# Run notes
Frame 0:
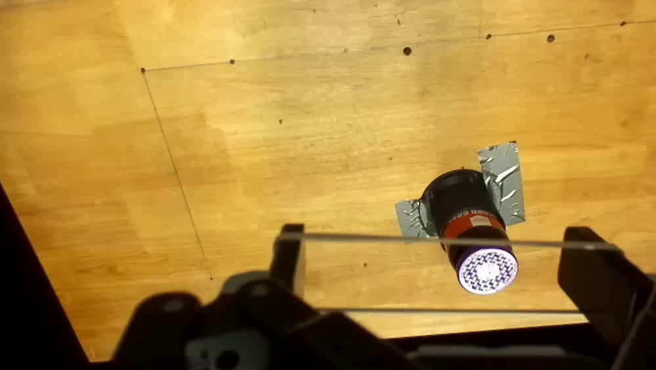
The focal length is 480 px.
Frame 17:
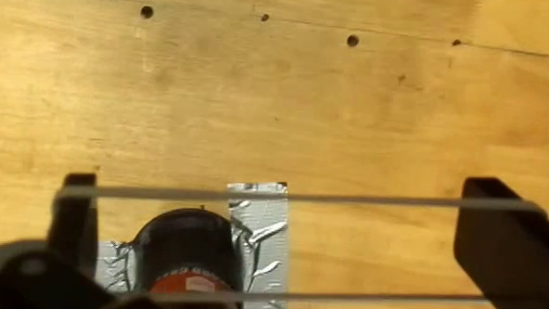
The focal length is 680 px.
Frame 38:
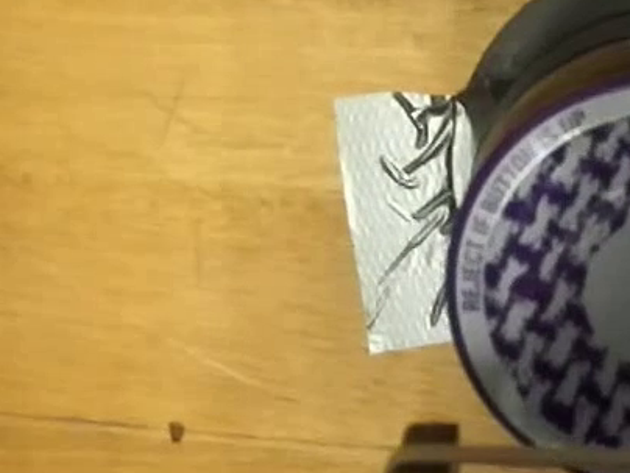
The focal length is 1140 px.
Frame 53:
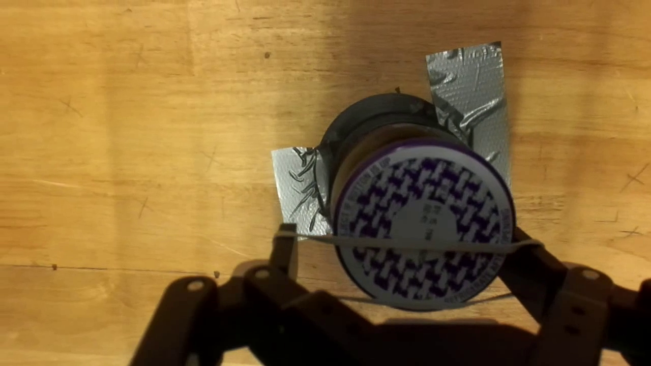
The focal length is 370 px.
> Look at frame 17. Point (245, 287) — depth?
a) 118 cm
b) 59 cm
b
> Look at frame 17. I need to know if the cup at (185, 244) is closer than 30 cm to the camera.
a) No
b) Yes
a
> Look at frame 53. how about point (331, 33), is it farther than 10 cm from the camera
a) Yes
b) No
a
